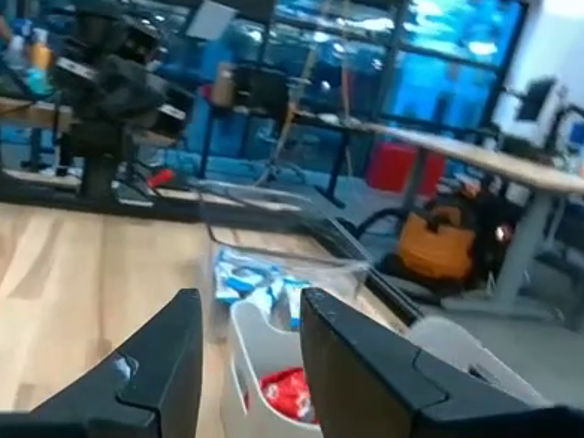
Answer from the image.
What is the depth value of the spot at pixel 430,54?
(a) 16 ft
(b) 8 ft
a

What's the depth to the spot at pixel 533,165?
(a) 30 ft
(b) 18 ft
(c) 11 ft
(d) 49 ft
c

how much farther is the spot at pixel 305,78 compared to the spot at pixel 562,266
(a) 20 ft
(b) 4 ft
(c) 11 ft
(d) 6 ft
b

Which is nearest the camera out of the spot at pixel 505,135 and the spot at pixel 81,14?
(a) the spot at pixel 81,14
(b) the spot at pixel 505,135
a

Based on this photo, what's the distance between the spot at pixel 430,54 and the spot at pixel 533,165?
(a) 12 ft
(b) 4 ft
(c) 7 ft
c

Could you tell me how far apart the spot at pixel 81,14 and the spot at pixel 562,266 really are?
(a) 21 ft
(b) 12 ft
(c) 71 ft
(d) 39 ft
b

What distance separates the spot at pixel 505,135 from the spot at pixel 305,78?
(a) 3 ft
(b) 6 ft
b

